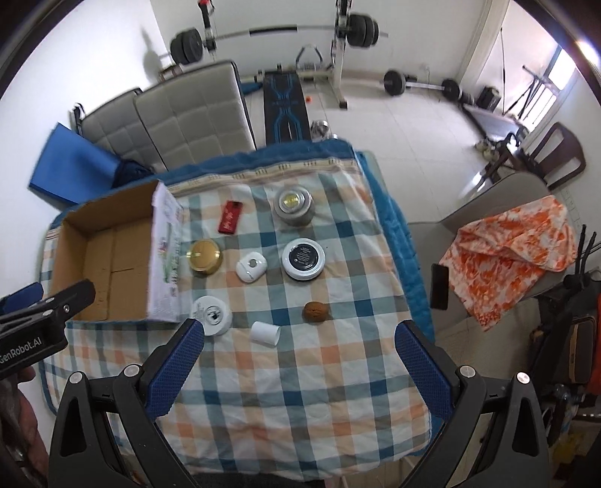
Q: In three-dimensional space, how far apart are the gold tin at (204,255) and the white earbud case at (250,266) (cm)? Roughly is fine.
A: 9 centimeters
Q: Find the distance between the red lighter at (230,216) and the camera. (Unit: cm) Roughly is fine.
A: 47 centimeters
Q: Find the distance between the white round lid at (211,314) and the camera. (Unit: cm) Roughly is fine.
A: 41 centimeters
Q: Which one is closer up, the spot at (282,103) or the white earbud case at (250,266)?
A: the white earbud case at (250,266)
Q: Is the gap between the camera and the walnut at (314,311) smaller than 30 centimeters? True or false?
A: false
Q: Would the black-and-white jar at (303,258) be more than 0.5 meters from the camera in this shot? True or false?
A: false
